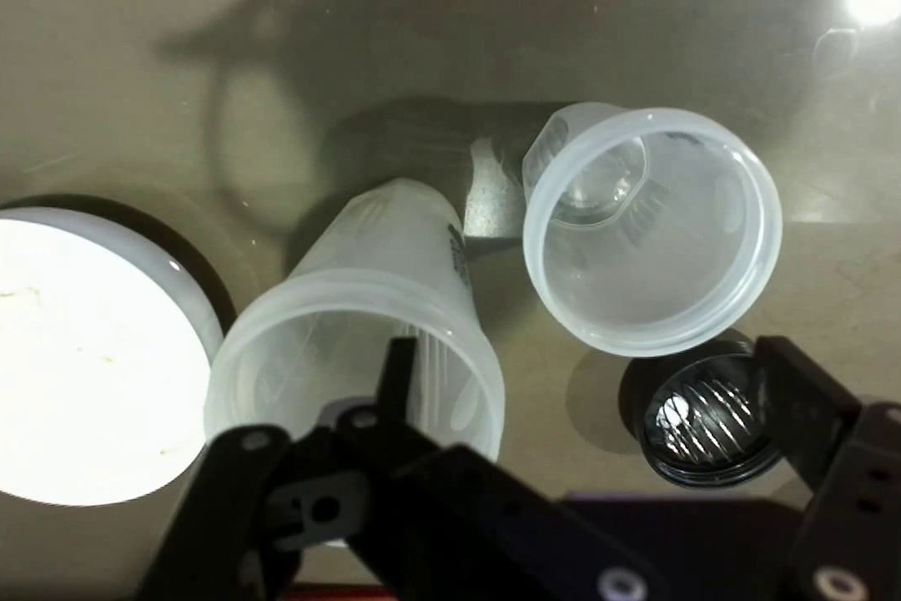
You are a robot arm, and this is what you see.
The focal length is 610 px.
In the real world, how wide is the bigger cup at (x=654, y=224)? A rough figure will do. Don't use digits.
ninety-one millimetres
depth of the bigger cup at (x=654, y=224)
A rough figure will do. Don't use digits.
three hundred six millimetres
